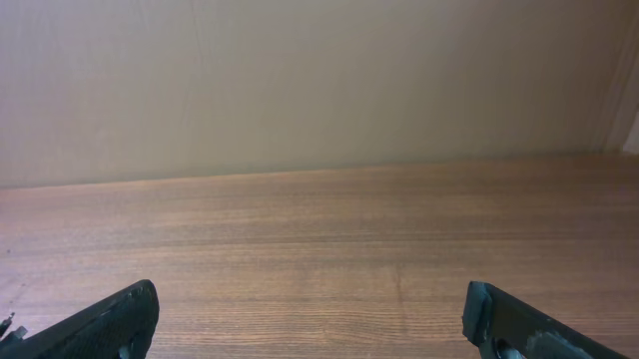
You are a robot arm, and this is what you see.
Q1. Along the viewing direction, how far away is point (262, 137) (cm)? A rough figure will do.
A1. 62

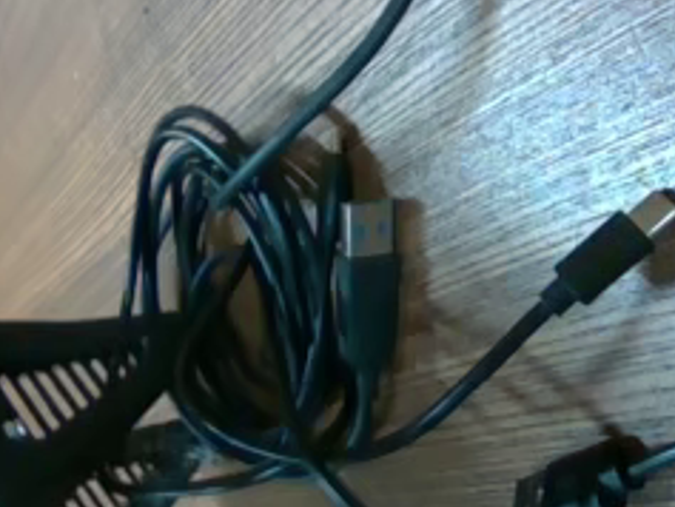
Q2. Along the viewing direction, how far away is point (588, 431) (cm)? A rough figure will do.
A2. 18

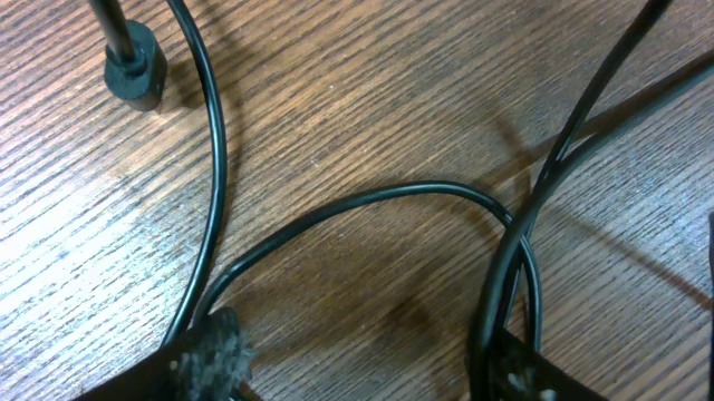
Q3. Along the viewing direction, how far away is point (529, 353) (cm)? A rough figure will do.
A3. 7

